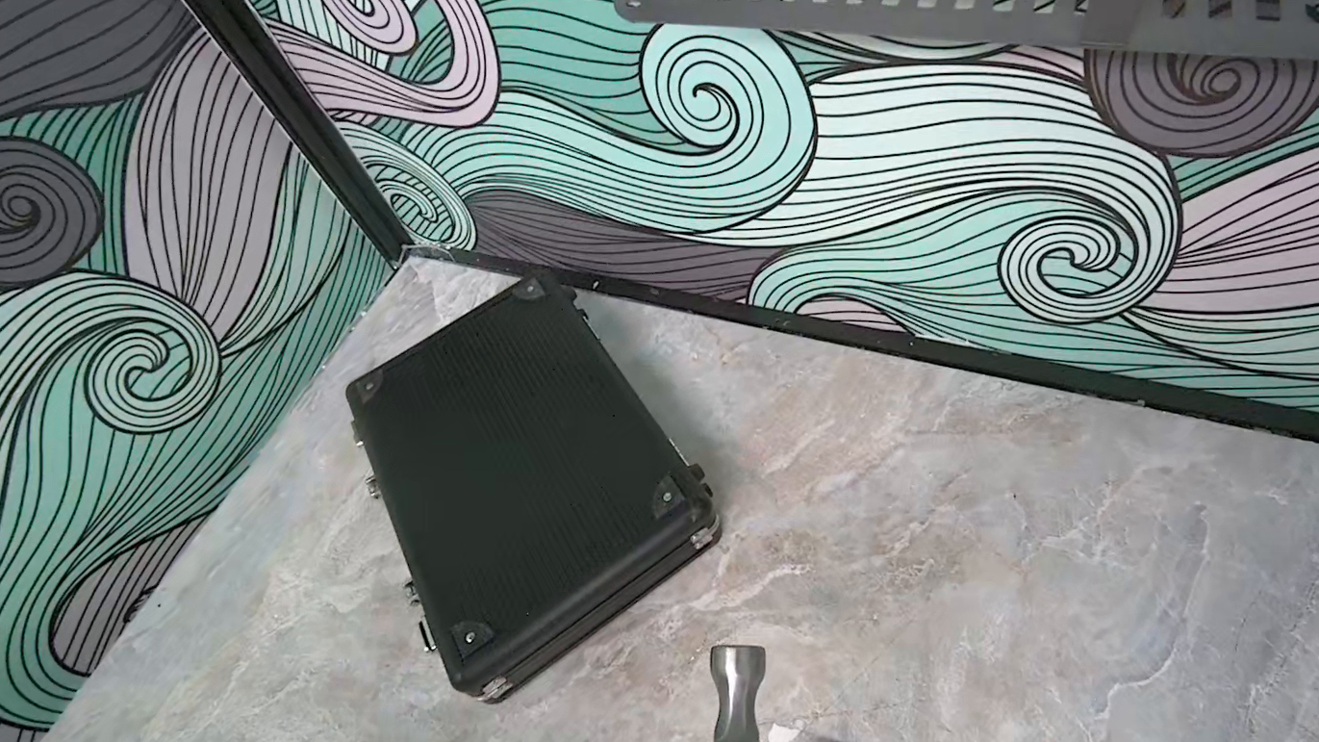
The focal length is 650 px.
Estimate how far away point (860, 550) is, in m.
0.495
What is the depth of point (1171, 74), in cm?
37.6
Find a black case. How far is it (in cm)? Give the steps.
Location: (547, 501)
Edge pixels: (405, 556), (633, 390)
Size in pixels = sqrt((633 - 405)**2 + (556 - 390)**2) = 282 px
True size ~ 20.6 cm
Depth = focal length * true size / size in pixels = 650 * 20.6 / 282 = 47.5 cm
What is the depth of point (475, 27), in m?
0.523
